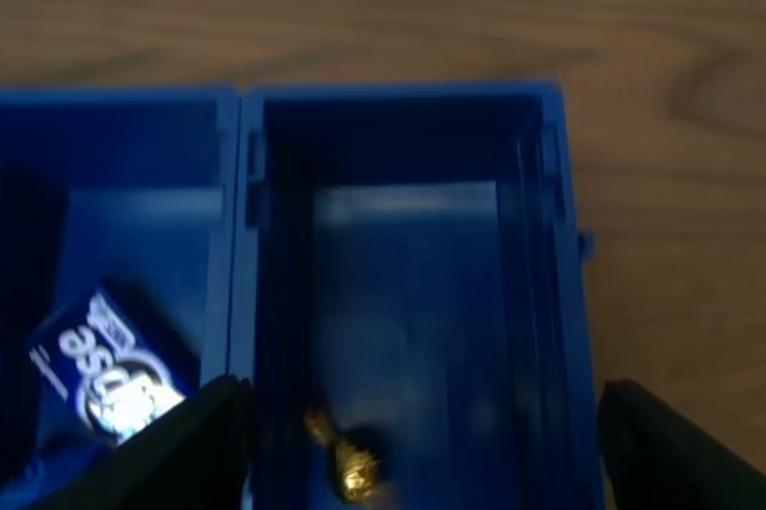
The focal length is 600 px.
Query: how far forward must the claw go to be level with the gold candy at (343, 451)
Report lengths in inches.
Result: 2.7 inches
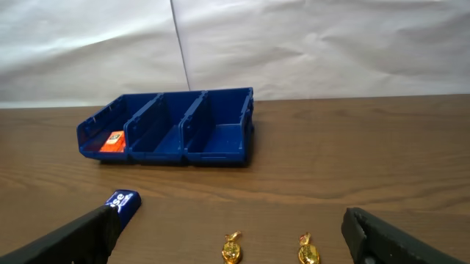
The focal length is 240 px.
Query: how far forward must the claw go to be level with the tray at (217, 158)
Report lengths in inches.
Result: 9.4 inches
